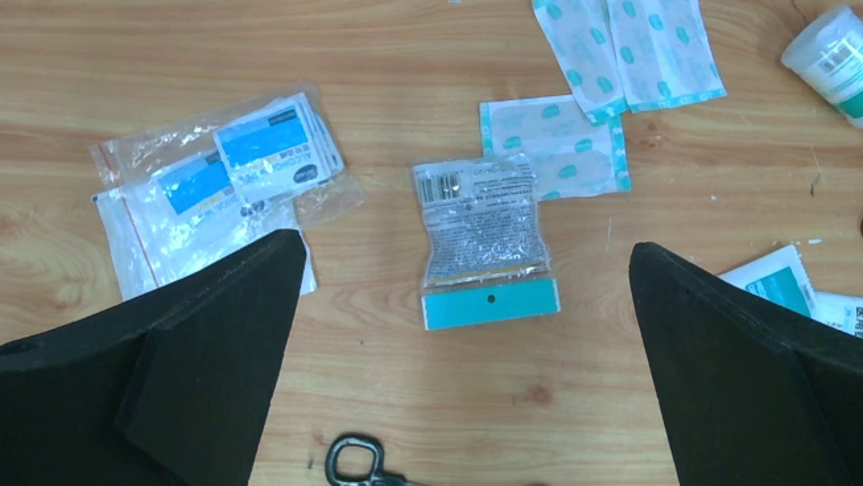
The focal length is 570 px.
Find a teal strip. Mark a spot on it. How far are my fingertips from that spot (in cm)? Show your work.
Where the fingertips would meet: pixel (463, 246), depth ≈ 14.9 cm
Teal strip: pixel (520, 300), depth ≈ 33.4 cm
Ahead = object depth - fingertip depth = 33.4 - 14.9 = 18.5 cm
Right of the fingertips ≈ 3.2 cm
Down from the fingertips ≈ 5.5 cm
Distance = √(ahead² + right² + down²) = √(18.5² + 3.2² + 5.5²) = 19.6 cm
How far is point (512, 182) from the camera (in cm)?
33.6
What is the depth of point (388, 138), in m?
0.348
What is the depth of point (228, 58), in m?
0.346
